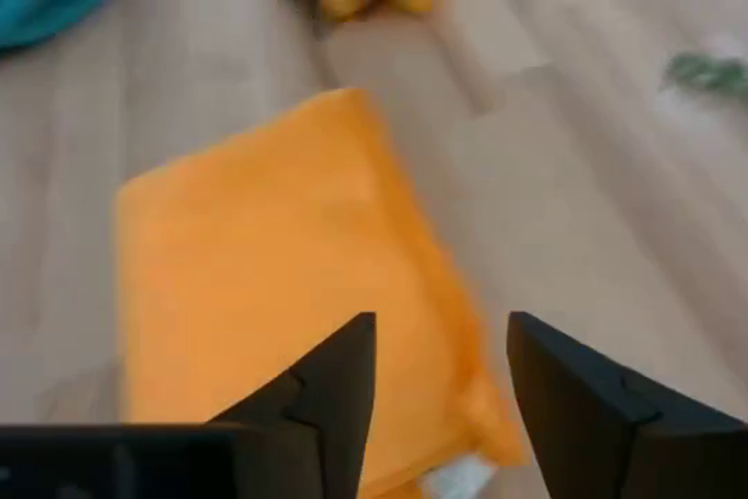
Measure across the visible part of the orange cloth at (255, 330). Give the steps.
Actual size ≈ 15.8 cm
Edge pixels: (126, 372), (452, 267)
Apparent size = √((452 − 126)² + (372 − 267)²) = 342 px
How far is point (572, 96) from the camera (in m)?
0.272
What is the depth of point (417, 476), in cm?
17.6
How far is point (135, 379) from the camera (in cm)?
20.3
